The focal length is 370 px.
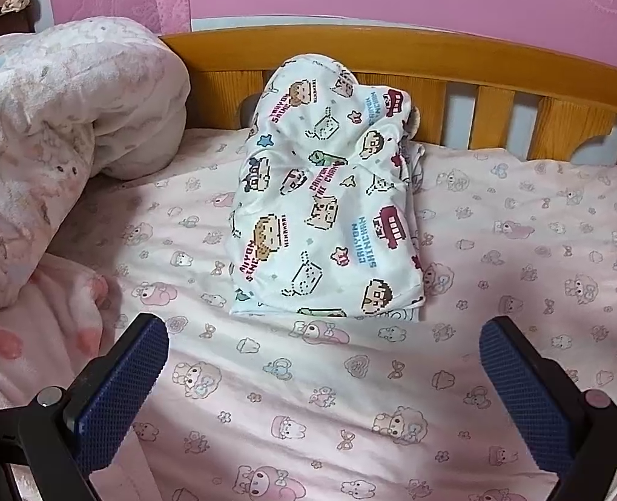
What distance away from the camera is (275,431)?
258mm

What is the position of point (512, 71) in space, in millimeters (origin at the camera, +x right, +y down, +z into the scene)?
(256, -218, 376)

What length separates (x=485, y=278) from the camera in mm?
337

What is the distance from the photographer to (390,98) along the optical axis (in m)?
0.346

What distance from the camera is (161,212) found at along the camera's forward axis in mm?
431

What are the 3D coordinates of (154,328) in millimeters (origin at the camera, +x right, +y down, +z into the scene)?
(-45, 24, 102)

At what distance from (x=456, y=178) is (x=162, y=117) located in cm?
37.6

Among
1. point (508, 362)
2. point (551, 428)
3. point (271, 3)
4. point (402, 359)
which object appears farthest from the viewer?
point (271, 3)

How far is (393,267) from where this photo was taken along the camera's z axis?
284 millimetres

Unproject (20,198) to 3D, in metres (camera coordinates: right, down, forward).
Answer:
(-0.257, -0.038, 0.257)

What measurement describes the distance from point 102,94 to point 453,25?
1.419 ft

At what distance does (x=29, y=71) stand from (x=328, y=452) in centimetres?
40.3

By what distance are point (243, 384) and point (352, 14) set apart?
0.460 metres

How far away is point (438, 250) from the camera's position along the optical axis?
1.189 ft

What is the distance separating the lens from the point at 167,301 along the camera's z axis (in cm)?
34.3

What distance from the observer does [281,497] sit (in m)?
0.222

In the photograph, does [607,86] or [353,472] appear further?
[607,86]

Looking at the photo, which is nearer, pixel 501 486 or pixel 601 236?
pixel 501 486

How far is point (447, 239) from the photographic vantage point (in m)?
0.370

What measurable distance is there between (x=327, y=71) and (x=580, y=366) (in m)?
0.384

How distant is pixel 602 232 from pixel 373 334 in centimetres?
31.4

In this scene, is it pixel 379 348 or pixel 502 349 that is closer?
pixel 502 349

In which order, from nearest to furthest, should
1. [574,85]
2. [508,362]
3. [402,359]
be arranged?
[508,362] < [402,359] < [574,85]
